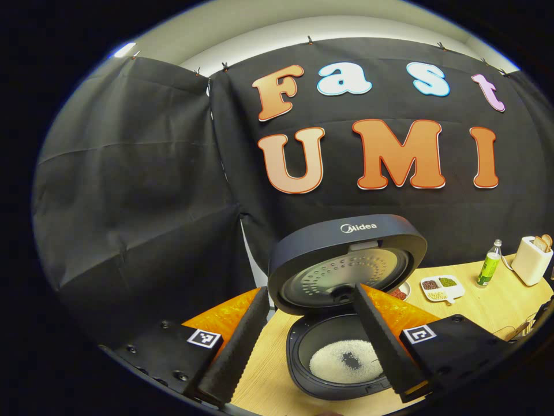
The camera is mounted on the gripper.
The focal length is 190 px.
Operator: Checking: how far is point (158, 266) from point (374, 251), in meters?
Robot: 0.693 meters
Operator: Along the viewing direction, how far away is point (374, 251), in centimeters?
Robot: 20.4 centimeters
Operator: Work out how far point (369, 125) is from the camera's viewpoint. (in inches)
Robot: 22.5 inches
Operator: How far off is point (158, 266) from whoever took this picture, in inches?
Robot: 21.8 inches
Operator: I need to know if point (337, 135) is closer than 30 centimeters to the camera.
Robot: No
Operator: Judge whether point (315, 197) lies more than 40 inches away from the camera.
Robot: No
